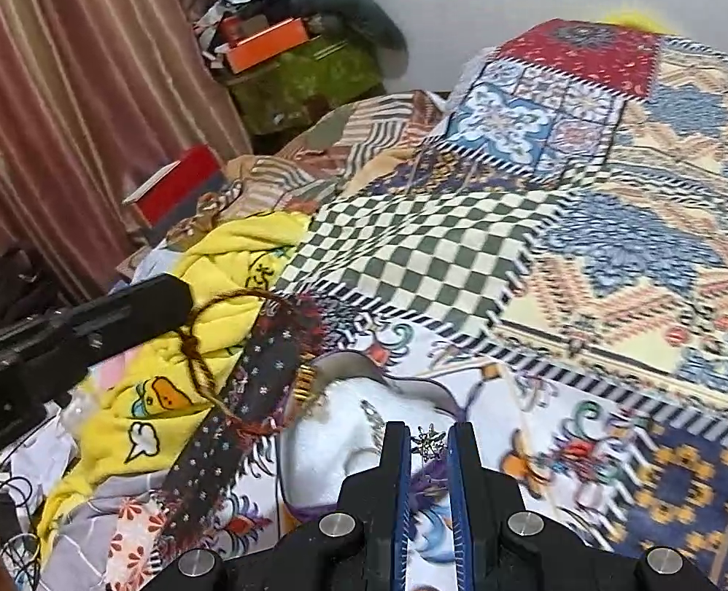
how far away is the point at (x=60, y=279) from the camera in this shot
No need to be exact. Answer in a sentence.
The camera sees the point at (x=60, y=279) at a depth of 144 centimetres.

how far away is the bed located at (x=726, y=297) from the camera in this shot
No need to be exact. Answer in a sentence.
The camera sees the bed located at (x=726, y=297) at a depth of 21 centimetres.

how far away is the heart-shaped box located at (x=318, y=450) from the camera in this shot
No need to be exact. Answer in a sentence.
The camera sees the heart-shaped box located at (x=318, y=450) at a depth of 23 centimetres.

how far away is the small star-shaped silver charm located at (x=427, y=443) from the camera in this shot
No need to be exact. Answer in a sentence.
The camera sees the small star-shaped silver charm located at (x=427, y=443) at a depth of 21 centimetres.

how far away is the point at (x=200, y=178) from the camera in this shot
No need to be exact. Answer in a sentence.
The camera sees the point at (x=200, y=178) at a depth of 118 centimetres.

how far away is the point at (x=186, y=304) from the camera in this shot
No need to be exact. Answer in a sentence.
The camera sees the point at (x=186, y=304) at a depth of 14 centimetres.

